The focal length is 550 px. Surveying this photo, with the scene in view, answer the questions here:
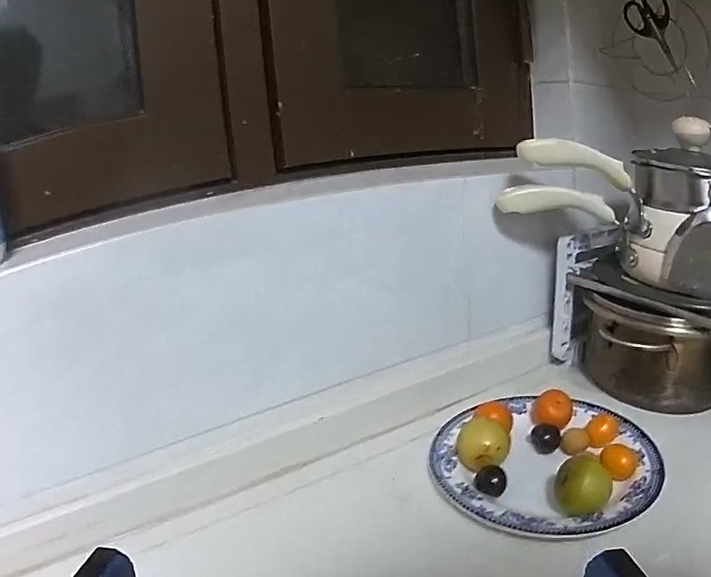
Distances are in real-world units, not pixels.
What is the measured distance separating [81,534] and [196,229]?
0.26m

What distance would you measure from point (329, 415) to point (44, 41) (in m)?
0.41

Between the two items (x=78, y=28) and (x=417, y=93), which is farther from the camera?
(x=417, y=93)

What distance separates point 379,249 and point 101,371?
258mm

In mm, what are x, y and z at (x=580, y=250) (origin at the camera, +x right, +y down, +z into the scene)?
(258, -52, 598)

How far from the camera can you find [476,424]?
452 millimetres

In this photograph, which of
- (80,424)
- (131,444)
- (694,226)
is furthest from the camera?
(694,226)

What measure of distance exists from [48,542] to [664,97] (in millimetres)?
775

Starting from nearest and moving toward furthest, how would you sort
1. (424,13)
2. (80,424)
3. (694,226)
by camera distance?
(80,424), (694,226), (424,13)

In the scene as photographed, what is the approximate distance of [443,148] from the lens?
592 millimetres

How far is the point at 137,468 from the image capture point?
40.2cm

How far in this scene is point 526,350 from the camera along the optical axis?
2.039ft

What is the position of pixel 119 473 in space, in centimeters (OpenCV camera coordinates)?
(-19.2, 14.2, 39.5)

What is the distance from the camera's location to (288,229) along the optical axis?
438 mm

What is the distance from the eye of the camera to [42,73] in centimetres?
36.7

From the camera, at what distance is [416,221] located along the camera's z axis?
50.9 centimetres

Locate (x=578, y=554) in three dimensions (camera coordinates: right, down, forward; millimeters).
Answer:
(166, 189, 344)

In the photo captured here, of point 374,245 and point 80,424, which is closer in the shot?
point 80,424

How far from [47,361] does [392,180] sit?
1.085ft

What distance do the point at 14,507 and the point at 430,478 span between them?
1.161 feet

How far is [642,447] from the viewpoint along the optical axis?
17.52 inches

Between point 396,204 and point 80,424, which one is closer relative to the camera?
point 80,424

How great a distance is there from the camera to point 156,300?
0.39 m
